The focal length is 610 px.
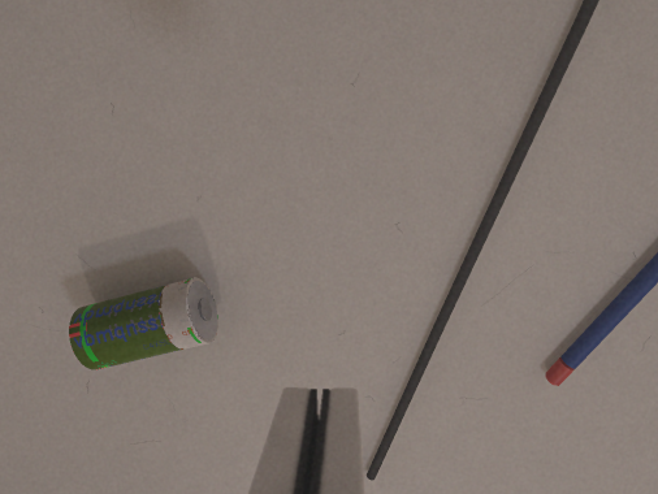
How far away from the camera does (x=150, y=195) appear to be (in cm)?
23.3

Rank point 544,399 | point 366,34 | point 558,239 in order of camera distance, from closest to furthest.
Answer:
1. point 366,34
2. point 558,239
3. point 544,399

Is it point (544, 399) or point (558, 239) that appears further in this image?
point (544, 399)

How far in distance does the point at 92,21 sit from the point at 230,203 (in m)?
0.07

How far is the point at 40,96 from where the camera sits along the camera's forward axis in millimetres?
221

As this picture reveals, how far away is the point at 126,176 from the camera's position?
0.757ft

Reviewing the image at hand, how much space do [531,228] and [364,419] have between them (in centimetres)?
11.2

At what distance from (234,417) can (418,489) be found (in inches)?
3.66

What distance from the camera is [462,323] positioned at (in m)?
0.24

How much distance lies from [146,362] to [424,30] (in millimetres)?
176

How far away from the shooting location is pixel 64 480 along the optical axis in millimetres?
301

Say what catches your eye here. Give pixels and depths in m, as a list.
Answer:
- battery (144, 324): 0.228 m
- pen (653, 272): 0.218 m

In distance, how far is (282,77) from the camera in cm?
21.0

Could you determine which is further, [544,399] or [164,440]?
[164,440]

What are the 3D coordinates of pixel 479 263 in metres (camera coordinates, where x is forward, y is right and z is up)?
(0.231, 0.058, -0.006)

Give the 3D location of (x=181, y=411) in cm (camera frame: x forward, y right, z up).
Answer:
(27.6, -6.7, -7.4)

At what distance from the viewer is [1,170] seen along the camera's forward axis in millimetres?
235

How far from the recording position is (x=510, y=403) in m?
0.26
